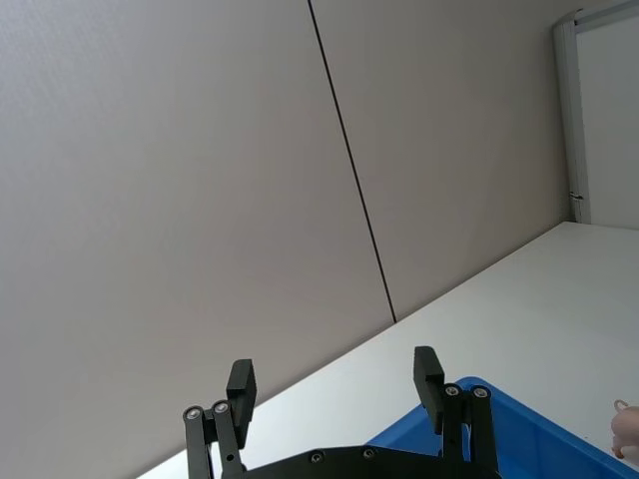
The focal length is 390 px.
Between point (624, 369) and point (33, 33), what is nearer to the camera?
point (33, 33)

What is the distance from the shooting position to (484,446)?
13.3 cm

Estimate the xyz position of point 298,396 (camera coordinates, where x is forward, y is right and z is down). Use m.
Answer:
(0.504, -0.029, 0.210)

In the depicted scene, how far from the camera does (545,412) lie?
0.382 metres

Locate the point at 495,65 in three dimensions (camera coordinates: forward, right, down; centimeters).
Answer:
(62.2, 27.8, -26.8)

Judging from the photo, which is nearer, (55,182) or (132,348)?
(55,182)

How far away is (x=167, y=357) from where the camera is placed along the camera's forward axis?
17.80 inches

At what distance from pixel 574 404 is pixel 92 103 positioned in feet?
1.843

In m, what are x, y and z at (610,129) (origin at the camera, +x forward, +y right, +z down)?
(0.627, 0.466, -0.168)

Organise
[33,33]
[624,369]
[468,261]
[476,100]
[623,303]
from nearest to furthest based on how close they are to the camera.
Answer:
1. [33,33]
2. [624,369]
3. [623,303]
4. [476,100]
5. [468,261]

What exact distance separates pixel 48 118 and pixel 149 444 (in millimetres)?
371

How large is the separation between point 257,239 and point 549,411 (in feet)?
1.184

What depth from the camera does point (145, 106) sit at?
41.1cm

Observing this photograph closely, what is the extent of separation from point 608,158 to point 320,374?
58.2 centimetres

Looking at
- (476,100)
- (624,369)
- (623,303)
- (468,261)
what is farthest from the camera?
(468,261)

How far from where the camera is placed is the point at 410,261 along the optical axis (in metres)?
0.603

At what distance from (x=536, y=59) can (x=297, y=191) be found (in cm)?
48.9

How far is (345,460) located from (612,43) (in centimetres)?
72.3

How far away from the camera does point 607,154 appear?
0.643 meters

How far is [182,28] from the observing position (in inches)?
16.43

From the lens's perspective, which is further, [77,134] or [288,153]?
[288,153]

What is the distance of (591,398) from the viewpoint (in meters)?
0.382

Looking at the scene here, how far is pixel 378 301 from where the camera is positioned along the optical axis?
23.04 inches
